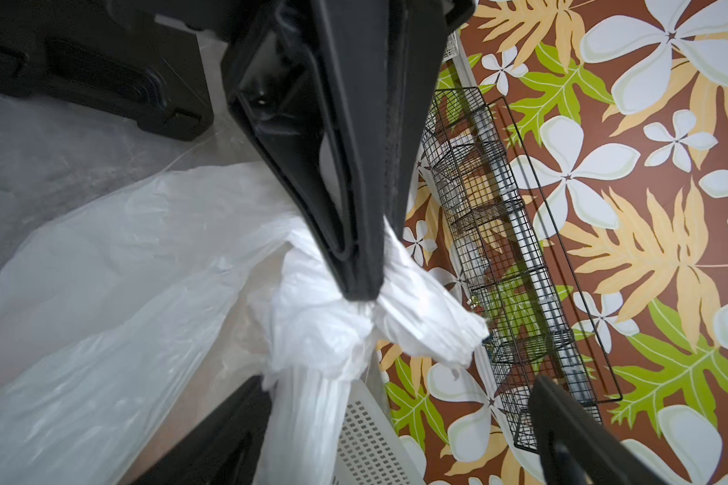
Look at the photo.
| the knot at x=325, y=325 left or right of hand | left |
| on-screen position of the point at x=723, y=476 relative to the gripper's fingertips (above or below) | below |
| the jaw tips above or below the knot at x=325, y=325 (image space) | below |
